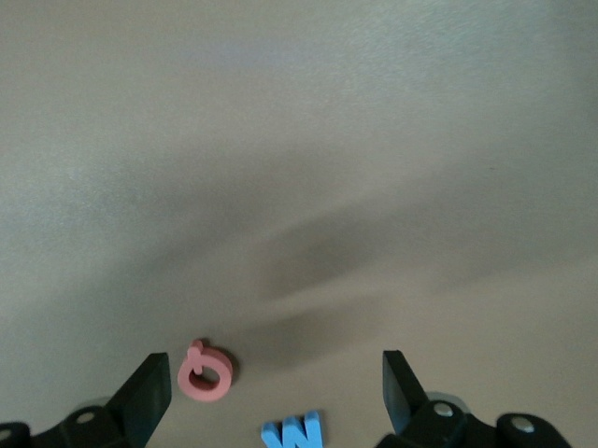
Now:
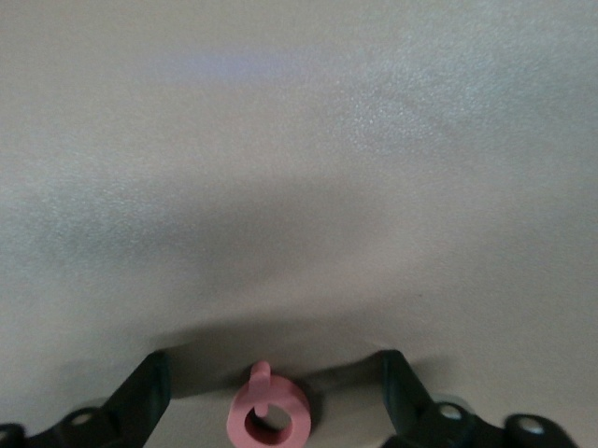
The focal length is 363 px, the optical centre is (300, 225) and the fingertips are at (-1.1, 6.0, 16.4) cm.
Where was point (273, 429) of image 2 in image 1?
[210, 381]
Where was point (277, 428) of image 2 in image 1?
[213, 381]
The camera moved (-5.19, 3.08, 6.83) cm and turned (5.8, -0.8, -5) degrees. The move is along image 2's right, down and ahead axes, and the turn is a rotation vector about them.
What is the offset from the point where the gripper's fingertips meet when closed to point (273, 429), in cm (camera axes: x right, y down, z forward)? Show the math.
In image 1: (210, 381)
Lens distortion: small
With the camera's turn undone = (210, 381) rotated by (-5.8, 0.8, 5) degrees = (196, 417)
Parallax in x = 196 - 273 = -77 px
Pixels from centre = 196 - 300 = -104 px
Depth = (focal length * move right - pixels from centre * move ahead) / parallax = (363 * (-5.19) - (-104) * 6.83) / (-77) = (-1883.97 - (-710.32)) / (-77) = -1173.65 / (-77) = 15.2 cm
Right of the camera = (x - centre x) * depth / focal length = (273 - 300) * 15.2 / 363 = -1.1 cm
Down from the camera = (y - centre y) * depth / focal length = (429 - 225) * 15.2 / 363 = 8.5 cm
Offset = (right, down, depth) - fingertips = (-1.1, 8.5, 15.2) - (-1.1, 6.0, 16.4) = (0.0, 2.5, -1.2) cm
Between the fingers? no
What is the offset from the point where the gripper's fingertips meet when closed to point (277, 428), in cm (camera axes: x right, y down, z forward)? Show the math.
In image 1: (213, 381)
Lens distortion: small
With the camera's turn undone = (213, 381) rotated by (-5.8, 0.8, 5) degrees = (199, 417)
Parallax in x = 199 - 277 = -78 px
Pixels from centre = 199 - 300 = -101 px
Depth = (focal length * move right - pixels from centre * move ahead) / parallax = (363 * (-5.19) - (-101) * 6.83) / (-78) = (-1883.97 - (-689.83)) / (-78) = -1194.14 / (-78) = 15.3 cm
Right of the camera = (x - centre x) * depth / focal length = (277 - 300) * 15.3 / 363 = -1.0 cm
Down from the camera = (y - centre y) * depth / focal length = (428 - 225) * 15.3 / 363 = 8.6 cm
Offset = (right, down, depth) - fingertips = (-1.0, 8.6, 15.3) - (-1.1, 6.0, 16.4) = (0.1, 2.6, -1.1) cm
Between the fingers? no
